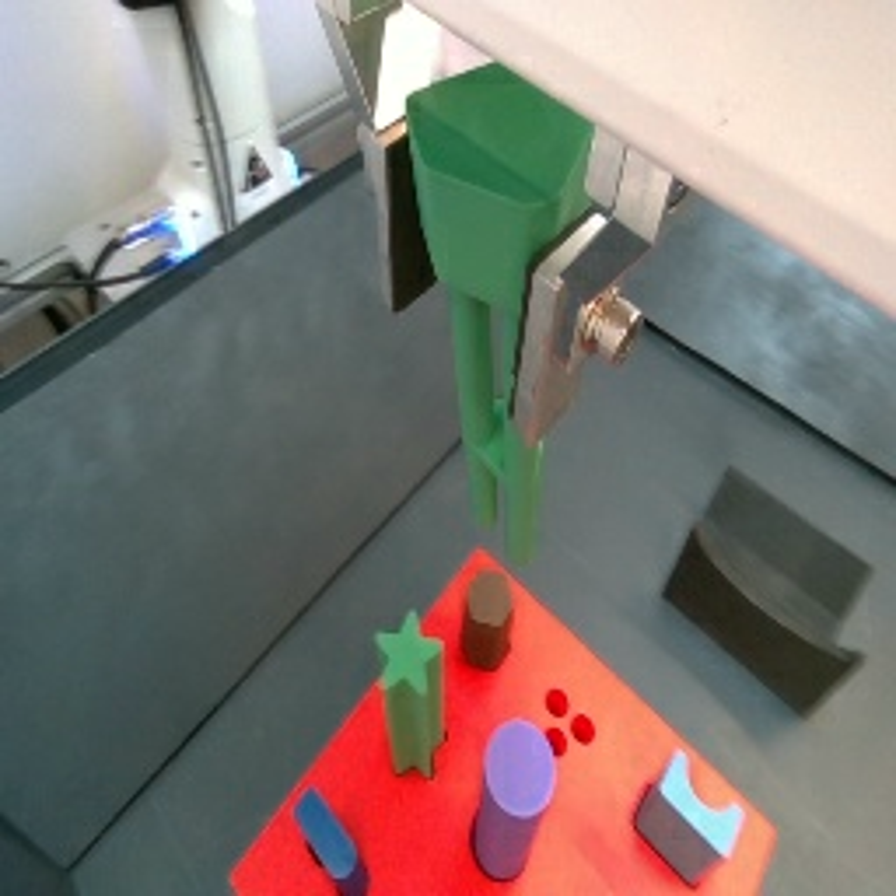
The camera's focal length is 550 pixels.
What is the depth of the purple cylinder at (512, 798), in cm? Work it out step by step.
True size ≈ 2.9 cm
Edges: (483, 794), (548, 804)
Size in pixels = √((548 - 483)² + (804 - 794)²) = 66 px
Distance = focal length × true size / size in pixels = 550 × 2.9 / 66 = 24.2 cm
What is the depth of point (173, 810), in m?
0.38
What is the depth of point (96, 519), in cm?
36.7
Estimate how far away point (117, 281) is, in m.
0.58
